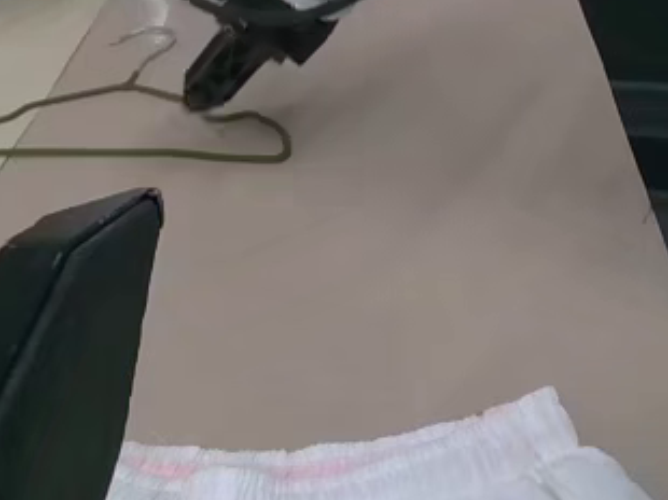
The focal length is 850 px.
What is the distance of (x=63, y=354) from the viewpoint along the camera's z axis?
74mm

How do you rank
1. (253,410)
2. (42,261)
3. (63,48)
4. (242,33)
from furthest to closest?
(63,48) > (242,33) > (253,410) > (42,261)

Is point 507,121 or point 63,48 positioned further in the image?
point 63,48

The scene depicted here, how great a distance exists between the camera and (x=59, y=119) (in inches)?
23.44

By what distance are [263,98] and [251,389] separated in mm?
246

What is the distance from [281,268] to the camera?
432 millimetres

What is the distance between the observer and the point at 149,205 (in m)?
0.101

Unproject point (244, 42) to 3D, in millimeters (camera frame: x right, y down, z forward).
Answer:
(-50, -118, 471)

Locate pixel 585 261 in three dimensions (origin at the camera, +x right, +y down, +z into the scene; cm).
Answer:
(11.9, 0.5, 40.1)

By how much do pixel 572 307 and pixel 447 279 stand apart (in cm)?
6.0

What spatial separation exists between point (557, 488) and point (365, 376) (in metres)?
0.098

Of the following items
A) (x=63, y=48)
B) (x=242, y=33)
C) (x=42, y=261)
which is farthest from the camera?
(x=63, y=48)

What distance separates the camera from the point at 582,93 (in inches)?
19.96

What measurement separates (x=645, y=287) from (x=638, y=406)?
0.067 meters

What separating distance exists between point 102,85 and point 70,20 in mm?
145

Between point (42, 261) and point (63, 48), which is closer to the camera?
point (42, 261)

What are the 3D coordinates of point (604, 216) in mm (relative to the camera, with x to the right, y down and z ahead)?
(136, -17, 422)

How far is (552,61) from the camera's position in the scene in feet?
1.769

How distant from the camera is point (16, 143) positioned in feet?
1.897

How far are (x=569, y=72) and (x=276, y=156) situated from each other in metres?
0.194

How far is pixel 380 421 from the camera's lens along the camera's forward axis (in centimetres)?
35.2

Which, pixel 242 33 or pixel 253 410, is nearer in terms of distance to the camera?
pixel 253 410

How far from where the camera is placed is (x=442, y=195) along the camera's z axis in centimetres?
45.5
